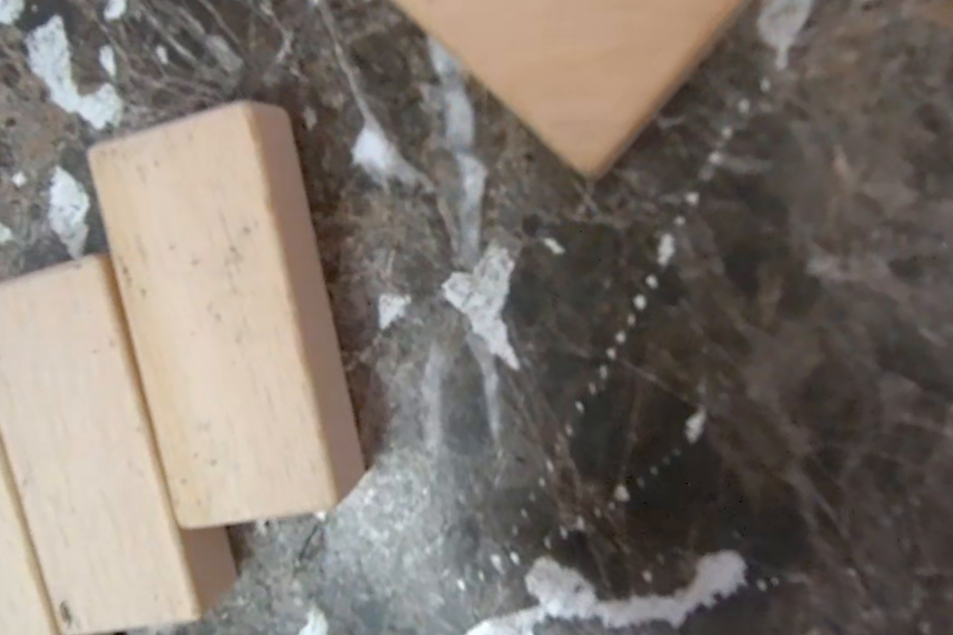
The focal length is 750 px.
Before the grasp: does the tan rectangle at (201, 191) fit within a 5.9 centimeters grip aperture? Yes.
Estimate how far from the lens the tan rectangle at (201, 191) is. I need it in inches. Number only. 4.5
